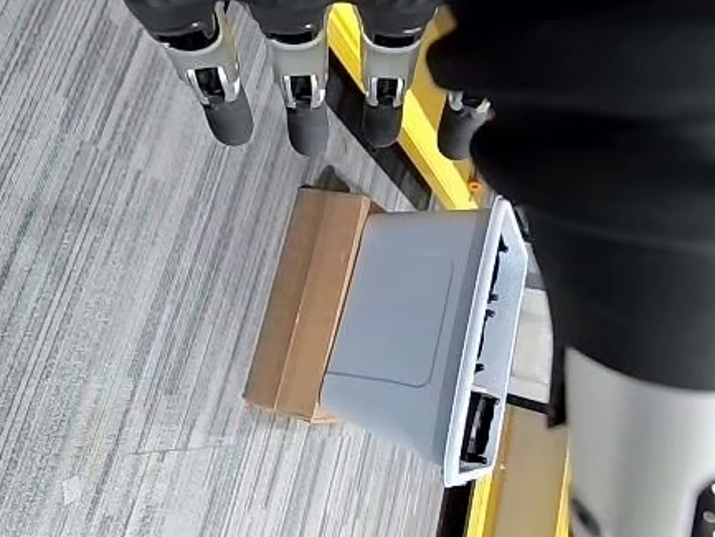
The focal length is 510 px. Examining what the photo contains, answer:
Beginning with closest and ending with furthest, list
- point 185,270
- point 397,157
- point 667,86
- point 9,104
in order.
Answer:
point 667,86
point 9,104
point 185,270
point 397,157

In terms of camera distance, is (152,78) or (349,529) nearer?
(152,78)

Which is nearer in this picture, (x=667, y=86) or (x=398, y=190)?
(x=667, y=86)

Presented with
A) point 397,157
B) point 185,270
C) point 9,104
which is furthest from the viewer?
point 397,157

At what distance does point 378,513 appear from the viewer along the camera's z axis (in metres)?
1.263

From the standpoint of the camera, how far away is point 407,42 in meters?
0.136

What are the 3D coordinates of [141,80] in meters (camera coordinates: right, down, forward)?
(-0.244, -0.213, 0.568)

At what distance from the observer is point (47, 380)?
53.7 centimetres

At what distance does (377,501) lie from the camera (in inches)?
49.00

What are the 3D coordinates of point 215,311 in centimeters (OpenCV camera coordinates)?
(-20.1, 6.0, 72.7)

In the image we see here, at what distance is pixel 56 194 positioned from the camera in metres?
0.513

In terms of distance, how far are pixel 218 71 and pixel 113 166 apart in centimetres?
48.3

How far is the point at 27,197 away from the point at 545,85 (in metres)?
0.553

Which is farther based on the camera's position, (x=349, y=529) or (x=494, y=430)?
(x=349, y=529)

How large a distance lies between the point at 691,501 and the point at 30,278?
0.573m

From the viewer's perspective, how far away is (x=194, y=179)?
656 millimetres

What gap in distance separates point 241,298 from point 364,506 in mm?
675

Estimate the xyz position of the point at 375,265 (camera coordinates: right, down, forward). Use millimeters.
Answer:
(27, -6, 787)

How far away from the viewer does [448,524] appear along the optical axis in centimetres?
160.4

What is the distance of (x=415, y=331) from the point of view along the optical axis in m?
0.737

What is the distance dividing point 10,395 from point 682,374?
597 mm

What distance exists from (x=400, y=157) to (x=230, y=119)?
3.022 feet

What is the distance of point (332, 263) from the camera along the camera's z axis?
80.1 centimetres
